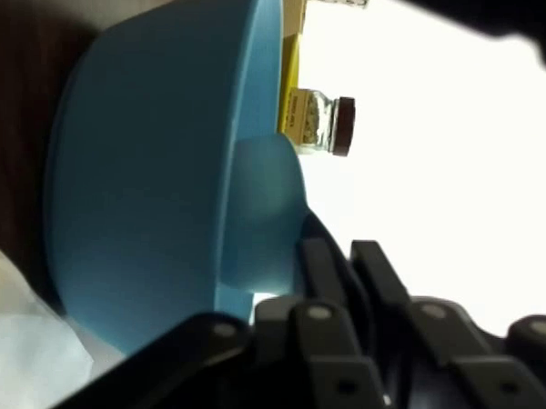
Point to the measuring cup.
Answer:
(266,213)

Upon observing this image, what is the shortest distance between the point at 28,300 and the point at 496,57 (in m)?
1.16

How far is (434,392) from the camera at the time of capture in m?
0.11

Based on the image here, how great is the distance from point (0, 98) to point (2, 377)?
0.280ft

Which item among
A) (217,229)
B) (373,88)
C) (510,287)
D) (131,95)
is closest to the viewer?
(217,229)

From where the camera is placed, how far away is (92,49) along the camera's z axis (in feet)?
0.76

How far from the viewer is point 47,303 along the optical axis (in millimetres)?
232

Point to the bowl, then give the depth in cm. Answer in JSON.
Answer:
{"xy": [139, 173], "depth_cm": 19.3}

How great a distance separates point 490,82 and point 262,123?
98.8cm

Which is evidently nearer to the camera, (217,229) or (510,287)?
(217,229)

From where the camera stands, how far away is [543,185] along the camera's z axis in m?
1.18

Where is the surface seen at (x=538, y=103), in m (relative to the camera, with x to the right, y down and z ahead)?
(0.457, -0.176, 1.210)

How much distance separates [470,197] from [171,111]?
1.05m

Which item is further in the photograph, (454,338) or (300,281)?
(300,281)

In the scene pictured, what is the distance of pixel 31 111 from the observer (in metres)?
0.20

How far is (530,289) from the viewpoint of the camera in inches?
45.10

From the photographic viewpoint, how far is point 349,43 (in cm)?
126.7

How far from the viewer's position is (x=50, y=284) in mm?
234

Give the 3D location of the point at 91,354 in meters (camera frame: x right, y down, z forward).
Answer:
(-0.079, 0.065, 0.282)
